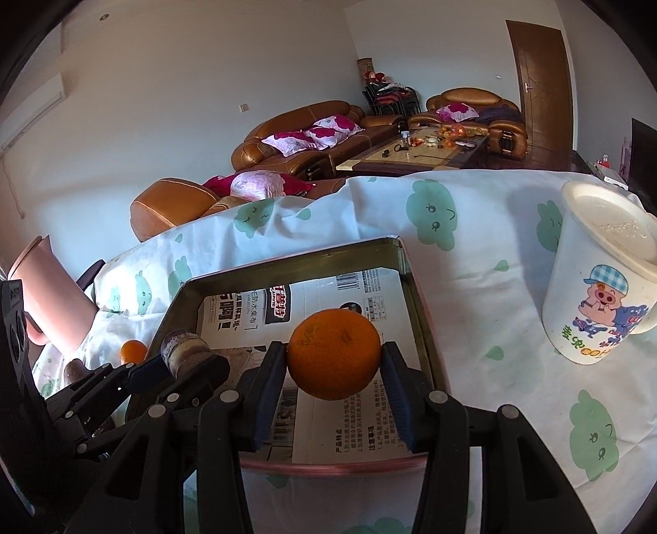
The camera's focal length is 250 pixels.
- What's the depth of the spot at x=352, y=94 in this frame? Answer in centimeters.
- about 319.4 cm
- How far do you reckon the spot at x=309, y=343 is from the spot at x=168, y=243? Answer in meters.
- about 0.268 m
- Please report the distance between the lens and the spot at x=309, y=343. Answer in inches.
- about 4.2 in
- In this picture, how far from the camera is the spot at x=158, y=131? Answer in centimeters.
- about 159.2 cm
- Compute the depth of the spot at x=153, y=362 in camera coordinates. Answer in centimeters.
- about 13.1 cm
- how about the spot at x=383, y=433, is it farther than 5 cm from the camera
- yes
